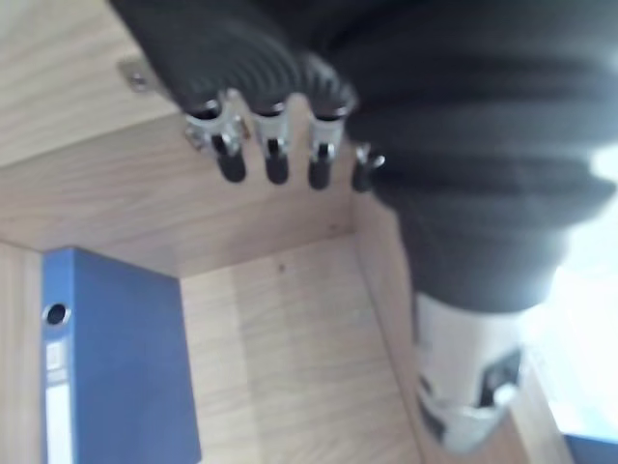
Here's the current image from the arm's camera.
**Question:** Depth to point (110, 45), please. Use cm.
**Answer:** Around 13.1 cm.

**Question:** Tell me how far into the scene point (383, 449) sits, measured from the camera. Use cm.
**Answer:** I'd say 40.6 cm.

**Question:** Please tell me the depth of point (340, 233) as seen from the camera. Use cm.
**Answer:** 45.9 cm, roughly.

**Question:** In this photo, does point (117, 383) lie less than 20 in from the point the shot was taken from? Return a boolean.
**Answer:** True

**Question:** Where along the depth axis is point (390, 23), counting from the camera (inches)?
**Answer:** Maybe 1.4 in.

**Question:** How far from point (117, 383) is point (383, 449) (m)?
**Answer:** About 0.353 m.

